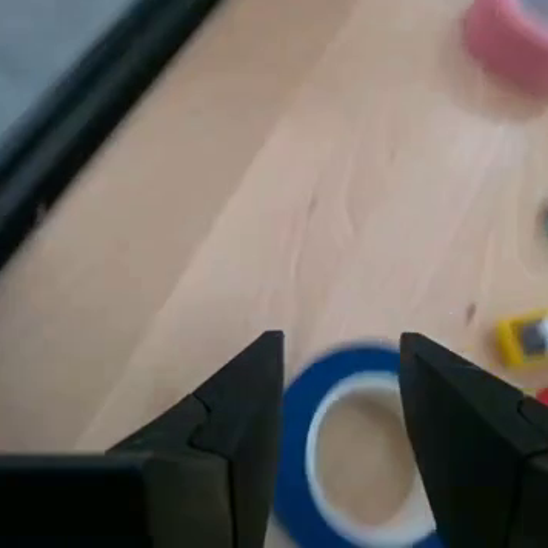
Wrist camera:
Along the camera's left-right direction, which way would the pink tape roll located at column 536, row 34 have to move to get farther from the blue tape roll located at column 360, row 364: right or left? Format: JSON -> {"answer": "right"}
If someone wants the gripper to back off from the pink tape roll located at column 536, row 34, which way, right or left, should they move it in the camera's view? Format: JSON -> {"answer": "left"}
